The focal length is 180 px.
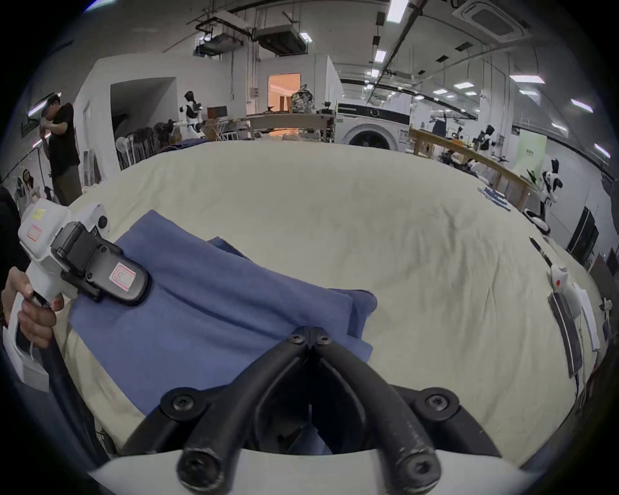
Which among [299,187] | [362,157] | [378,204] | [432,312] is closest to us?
[432,312]

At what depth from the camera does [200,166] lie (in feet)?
1.51

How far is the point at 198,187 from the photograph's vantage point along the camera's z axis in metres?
0.33

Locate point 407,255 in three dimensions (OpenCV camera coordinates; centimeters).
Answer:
(11.3, 0.9, 19.4)

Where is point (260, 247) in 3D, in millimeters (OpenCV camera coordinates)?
(-54, 0, 194)

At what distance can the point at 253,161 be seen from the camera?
47.2cm

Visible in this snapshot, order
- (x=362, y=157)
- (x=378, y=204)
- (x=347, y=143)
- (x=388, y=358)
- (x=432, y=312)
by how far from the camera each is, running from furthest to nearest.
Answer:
(x=347, y=143) > (x=362, y=157) > (x=378, y=204) > (x=432, y=312) > (x=388, y=358)

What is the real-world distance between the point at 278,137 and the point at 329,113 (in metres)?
1.09

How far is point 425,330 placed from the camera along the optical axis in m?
0.12

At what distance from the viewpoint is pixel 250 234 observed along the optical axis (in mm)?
212

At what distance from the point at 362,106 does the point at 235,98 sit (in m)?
5.68

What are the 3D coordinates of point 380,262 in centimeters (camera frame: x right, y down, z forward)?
(7.5, 1.6, 18.4)

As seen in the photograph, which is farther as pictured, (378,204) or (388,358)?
(378,204)

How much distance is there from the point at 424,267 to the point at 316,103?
6.60 m

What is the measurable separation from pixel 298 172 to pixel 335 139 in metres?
1.18

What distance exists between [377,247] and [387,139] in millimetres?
1426

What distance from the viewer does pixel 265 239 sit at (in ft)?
0.67

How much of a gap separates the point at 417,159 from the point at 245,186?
0.83 m

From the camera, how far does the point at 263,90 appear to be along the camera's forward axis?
462.0 centimetres

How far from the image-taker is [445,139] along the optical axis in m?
1.06

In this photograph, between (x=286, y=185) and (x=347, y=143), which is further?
(x=347, y=143)

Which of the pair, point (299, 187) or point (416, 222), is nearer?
point (416, 222)

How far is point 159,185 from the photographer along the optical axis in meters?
0.34
